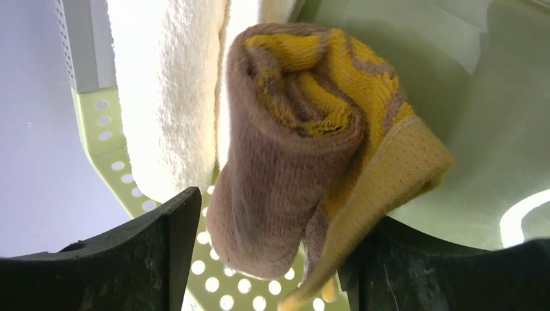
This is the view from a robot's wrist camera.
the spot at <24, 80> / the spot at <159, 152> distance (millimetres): 108
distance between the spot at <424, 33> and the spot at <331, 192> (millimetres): 75
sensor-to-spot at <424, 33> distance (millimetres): 113
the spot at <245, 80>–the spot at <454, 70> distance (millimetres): 85
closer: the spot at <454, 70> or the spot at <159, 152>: spot at <454, 70>
